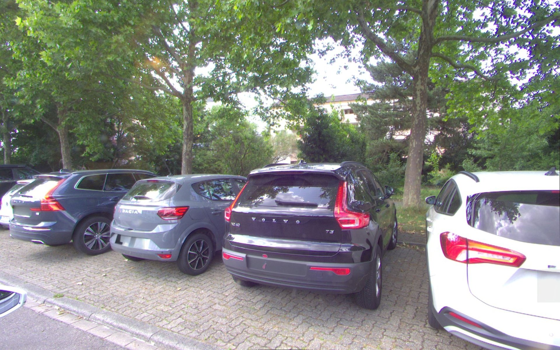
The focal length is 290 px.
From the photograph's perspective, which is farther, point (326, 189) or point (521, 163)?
point (521, 163)

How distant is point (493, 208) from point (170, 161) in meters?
36.4

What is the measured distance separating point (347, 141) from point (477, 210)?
15.2 meters

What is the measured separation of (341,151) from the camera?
52.2ft

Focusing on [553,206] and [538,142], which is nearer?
[553,206]

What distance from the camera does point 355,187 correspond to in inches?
124

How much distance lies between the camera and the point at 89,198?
220 inches

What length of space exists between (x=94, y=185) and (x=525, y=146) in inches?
695

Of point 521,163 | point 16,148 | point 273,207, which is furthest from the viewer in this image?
point 16,148

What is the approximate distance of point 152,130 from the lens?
23542 millimetres

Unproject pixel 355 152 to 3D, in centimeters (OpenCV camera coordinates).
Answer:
(404, -146, 1530)

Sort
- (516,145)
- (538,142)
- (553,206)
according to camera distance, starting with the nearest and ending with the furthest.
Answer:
1. (553,206)
2. (516,145)
3. (538,142)

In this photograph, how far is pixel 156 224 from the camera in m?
4.08

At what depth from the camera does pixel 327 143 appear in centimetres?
1472

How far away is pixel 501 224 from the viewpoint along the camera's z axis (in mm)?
2004

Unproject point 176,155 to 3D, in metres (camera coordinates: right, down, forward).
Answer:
(-12.01, -2.80, 32.99)

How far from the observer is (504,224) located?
78.2 inches

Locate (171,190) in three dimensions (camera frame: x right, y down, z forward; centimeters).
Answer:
(-164, 15, 429)

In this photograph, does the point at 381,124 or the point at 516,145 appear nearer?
the point at 516,145

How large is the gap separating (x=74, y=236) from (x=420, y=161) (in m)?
8.77

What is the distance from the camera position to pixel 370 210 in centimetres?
297

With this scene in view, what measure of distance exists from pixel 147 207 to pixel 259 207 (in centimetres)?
214

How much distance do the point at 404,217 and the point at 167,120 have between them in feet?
56.0
